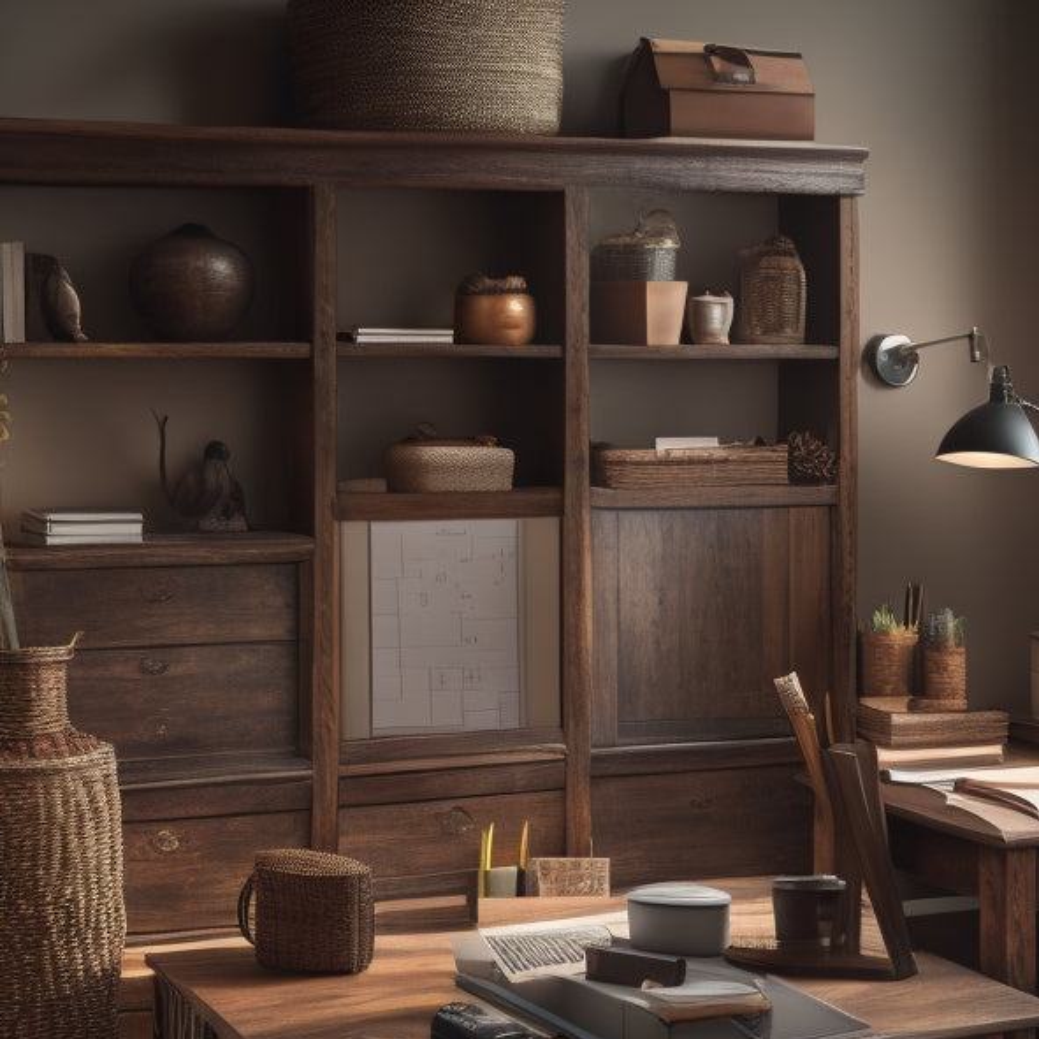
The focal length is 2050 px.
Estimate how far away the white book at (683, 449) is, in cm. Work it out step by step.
Opposite edges: (654, 449), (719, 447)
Physical span ≈ 15.3 cm
Span in pixels = √((719 − 654)² + (449 − 447)²) = 65 px
Distance = focal length × physical span ÷ span in pixels = 2050 × 15.3 ÷ 65 = 482.5 cm
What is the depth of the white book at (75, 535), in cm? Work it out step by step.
Opposite edges: (22, 532), (143, 533)
Physical span ≈ 25.5 cm
Span in pixels = √((143 − 22)² + (533 − 532)²) = 121 px
Distance = focal length × physical span ÷ span in pixels = 2050 × 25.5 ÷ 121 = 432.0 cm
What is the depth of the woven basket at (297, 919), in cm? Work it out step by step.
Opposite edges: (237, 912), (375, 912)
Physical span ≈ 24.2 cm
Span in pixels = 375 − 237 = 138 px
Distance = focal length × physical span ÷ span in pixels = 2050 × 24.2 ÷ 138 = 359.5 cm
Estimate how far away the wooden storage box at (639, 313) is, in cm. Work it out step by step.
Opposite edges: (591, 312), (685, 312)
Physical span ≈ 21.9 cm
Span in pixels = 685 − 591 = 94 px
Distance = focal length × physical span ÷ span in pixels = 2050 × 21.9 ÷ 94 = 477.6 cm
